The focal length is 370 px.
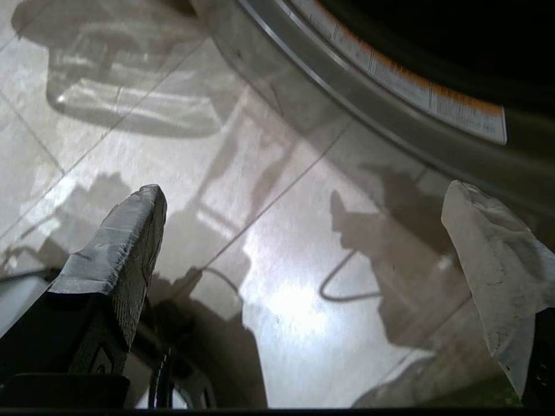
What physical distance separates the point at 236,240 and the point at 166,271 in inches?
5.52

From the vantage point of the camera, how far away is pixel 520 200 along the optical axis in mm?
258

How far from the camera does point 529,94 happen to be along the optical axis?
216 mm

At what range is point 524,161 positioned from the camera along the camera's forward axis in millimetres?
254

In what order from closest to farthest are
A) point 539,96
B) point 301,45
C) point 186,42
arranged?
point 539,96 < point 301,45 < point 186,42

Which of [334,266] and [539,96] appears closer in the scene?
[539,96]

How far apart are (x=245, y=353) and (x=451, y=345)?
13.31 inches

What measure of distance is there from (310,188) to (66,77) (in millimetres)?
557

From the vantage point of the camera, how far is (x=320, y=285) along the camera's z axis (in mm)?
634

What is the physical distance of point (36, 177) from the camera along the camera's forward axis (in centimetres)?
73.8

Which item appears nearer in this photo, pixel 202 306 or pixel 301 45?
pixel 301 45

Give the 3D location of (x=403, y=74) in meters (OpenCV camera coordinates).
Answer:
(0.101, -0.107, 0.299)

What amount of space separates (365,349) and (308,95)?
0.421 m

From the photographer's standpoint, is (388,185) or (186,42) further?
(186,42)

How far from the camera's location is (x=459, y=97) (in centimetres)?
26.6

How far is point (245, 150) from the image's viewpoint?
68.7 cm

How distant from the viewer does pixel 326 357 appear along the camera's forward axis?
61.5 cm

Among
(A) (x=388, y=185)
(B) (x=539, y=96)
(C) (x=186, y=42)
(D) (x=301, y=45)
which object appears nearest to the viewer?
(B) (x=539, y=96)

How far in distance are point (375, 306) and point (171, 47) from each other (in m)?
0.623

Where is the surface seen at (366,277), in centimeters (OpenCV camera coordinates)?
(14.9, 11.6, 62.6)

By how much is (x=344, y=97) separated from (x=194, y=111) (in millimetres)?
426

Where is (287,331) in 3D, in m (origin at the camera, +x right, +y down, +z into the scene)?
(0.017, 0.209, 0.629)

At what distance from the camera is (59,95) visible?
0.759m
